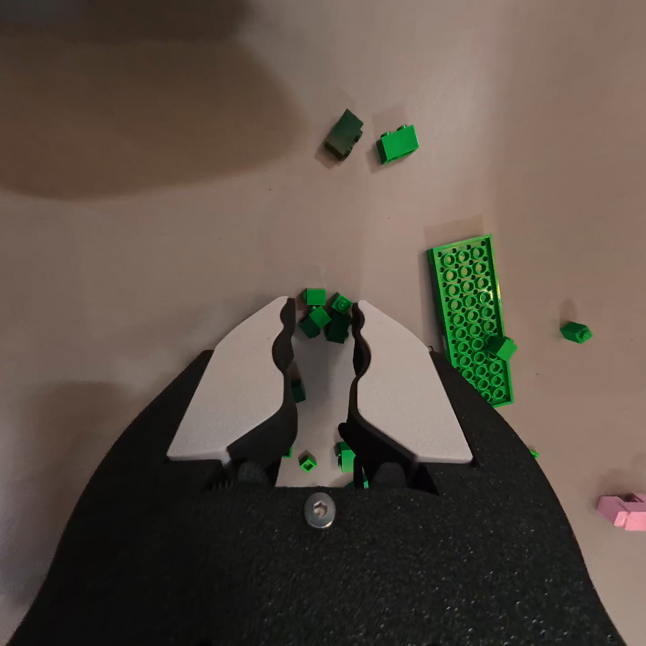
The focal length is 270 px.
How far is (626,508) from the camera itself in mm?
189

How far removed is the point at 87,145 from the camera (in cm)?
12.0

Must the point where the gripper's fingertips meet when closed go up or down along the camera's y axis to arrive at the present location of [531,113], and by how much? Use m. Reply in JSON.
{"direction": "up", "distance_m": 0.093}

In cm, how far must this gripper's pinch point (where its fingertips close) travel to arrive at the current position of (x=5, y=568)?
25.9

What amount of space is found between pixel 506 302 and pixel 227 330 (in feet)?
0.52

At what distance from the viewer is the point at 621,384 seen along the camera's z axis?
17.7 cm

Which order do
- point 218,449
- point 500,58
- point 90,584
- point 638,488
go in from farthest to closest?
point 638,488 → point 500,58 → point 218,449 → point 90,584

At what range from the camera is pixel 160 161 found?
12.4 cm

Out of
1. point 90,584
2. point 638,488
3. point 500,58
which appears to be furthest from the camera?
point 638,488

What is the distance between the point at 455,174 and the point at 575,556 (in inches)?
5.82

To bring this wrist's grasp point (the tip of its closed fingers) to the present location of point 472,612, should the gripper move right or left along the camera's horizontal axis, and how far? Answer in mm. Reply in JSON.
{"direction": "right", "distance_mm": 21}

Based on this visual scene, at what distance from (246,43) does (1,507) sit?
0.919 ft

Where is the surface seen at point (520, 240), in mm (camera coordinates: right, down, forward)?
(108, -45, 148)

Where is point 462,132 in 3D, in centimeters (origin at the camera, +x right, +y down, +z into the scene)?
(6.8, -9.3, 13.2)

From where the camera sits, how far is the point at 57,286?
5.26 inches

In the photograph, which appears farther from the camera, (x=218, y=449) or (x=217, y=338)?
(x=217, y=338)

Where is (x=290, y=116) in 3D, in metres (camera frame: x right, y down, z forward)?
(-0.015, -0.095, 0.124)

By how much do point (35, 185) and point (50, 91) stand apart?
0.129 feet

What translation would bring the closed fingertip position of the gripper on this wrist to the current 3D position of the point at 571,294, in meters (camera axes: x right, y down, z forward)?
(0.145, -0.007, 0.015)

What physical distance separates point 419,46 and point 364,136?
0.04 metres

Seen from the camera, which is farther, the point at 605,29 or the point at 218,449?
the point at 605,29

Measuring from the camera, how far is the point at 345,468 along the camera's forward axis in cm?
16.5

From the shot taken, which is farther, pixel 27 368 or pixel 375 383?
pixel 27 368

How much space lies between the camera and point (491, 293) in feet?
0.48

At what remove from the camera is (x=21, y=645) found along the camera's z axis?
38mm

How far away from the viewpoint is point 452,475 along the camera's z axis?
59 mm

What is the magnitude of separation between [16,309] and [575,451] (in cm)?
34.5
